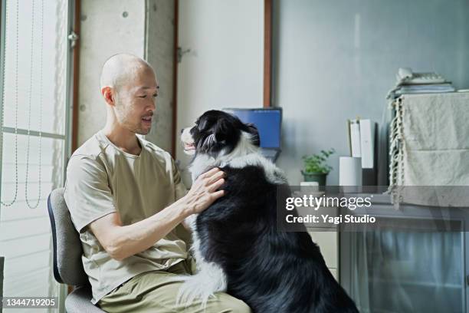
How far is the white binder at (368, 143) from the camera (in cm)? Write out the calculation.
Opposite edges: (367, 118), (368, 168)
Physical size ≈ 28.1 cm
Apparent size = √((368 - 367)² + (168 - 118)²) = 50 px
Focal length ≈ 380 px
Depth = focal length × physical size / apparent size = 380 × 28.1 / 50 = 213.6 cm
